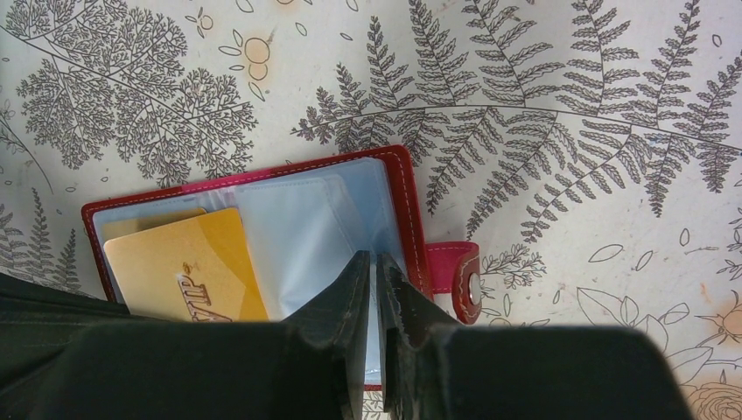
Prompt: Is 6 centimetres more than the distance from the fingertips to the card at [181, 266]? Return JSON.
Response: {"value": false}

